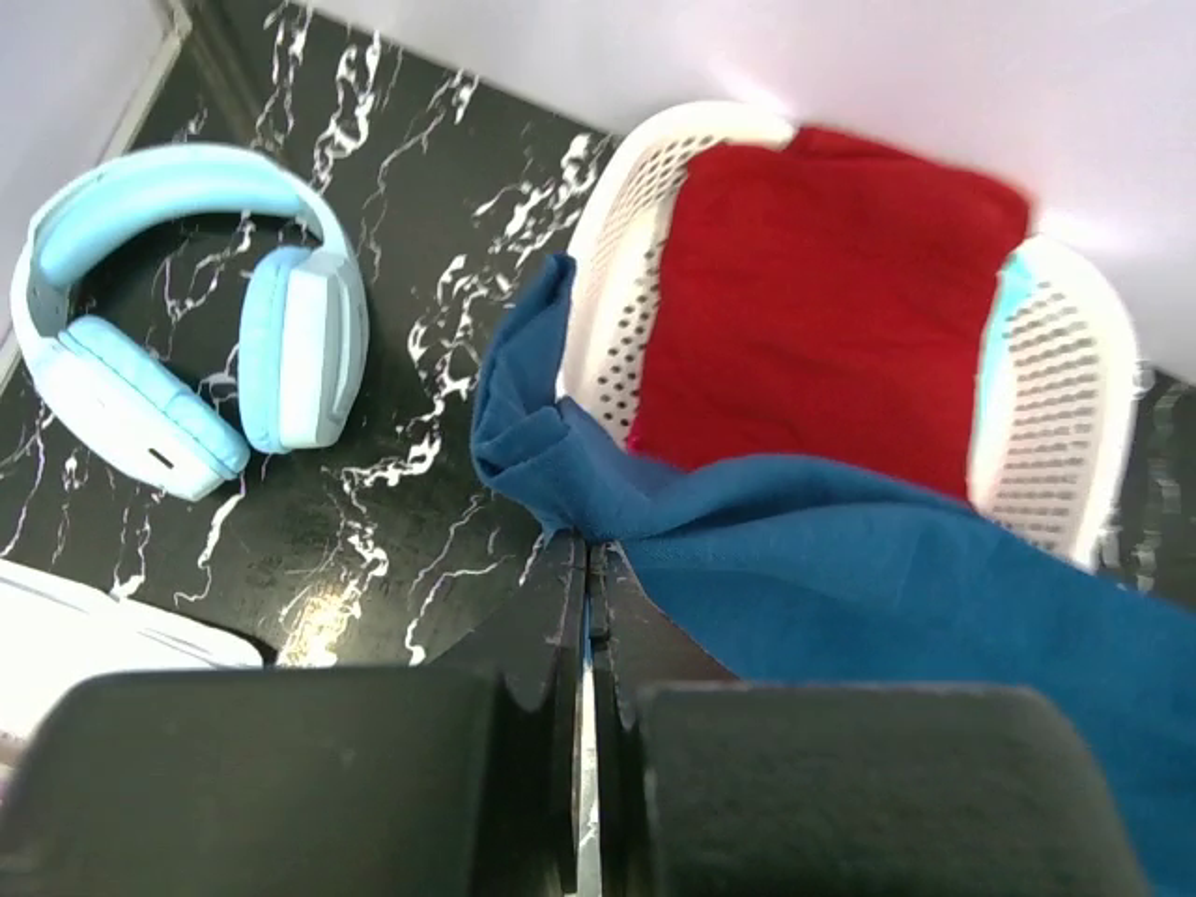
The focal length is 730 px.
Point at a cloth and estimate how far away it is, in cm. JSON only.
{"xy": [832, 262], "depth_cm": 45.8}
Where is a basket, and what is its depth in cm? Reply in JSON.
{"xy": [1056, 391], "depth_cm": 48.7}
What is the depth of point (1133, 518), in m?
0.543
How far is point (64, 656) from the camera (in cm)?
41.7
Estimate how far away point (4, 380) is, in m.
0.437
